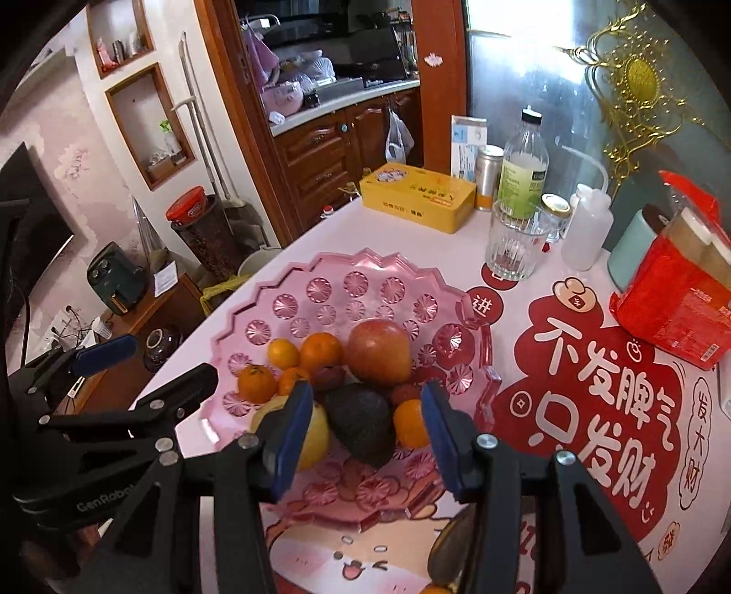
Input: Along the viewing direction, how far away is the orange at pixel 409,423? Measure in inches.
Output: It's 8 in away.
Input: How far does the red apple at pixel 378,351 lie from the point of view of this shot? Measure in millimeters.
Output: 244 mm or so.
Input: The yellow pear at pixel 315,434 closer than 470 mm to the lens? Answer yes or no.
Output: yes
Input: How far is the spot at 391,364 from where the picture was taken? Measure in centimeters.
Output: I'd estimate 24 cm.
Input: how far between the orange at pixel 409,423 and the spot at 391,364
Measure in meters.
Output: It's about 0.06 m.
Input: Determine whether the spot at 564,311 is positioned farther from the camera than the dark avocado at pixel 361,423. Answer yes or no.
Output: yes
